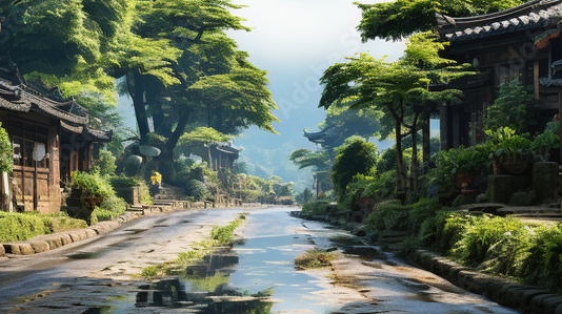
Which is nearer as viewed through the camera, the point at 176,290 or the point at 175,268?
the point at 176,290

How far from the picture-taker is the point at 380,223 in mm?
22089

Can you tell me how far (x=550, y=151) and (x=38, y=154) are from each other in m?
19.5

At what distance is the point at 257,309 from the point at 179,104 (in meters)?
49.4

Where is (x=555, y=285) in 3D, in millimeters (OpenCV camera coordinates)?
(3491, 1638, 8919)

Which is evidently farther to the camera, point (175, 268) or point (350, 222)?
point (350, 222)

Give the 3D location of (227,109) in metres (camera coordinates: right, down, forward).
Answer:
(-4.30, -3.81, 55.99)

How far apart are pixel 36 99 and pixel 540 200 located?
20544mm

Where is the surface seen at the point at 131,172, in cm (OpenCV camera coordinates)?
(-1137, 120, 5244)

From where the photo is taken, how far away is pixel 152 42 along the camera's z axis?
4720cm

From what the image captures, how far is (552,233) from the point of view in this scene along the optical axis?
1002 cm

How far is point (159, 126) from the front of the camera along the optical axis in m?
57.0

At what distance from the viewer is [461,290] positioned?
10.5 m

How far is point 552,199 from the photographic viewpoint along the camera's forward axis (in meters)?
17.4

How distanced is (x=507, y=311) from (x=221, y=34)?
46.1m

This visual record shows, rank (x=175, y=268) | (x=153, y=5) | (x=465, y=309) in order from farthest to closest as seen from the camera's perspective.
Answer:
(x=153, y=5)
(x=175, y=268)
(x=465, y=309)

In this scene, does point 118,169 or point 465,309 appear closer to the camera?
point 465,309

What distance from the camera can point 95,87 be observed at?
1690 inches

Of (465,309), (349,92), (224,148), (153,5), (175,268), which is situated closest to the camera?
(465,309)

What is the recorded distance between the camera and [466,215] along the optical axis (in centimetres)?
1516

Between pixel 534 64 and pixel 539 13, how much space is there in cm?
177

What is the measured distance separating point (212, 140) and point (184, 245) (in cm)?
3933

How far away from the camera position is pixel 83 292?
9687mm
